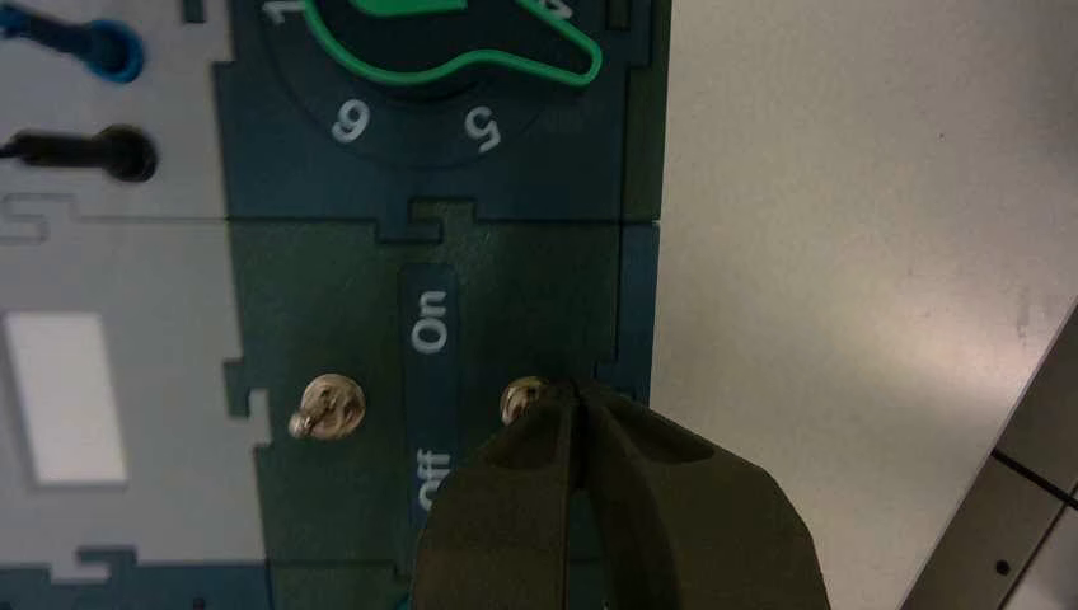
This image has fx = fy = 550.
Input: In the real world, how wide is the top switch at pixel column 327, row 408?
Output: 1.7 cm
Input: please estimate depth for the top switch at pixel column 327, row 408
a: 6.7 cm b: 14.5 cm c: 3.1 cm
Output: b: 14.5 cm
